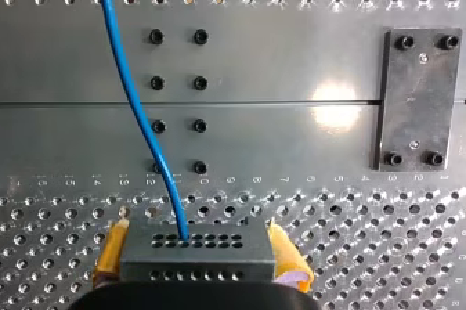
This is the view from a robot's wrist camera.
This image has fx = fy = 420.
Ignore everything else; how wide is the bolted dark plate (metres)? 0.052 m
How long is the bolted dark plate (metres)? 0.099 m
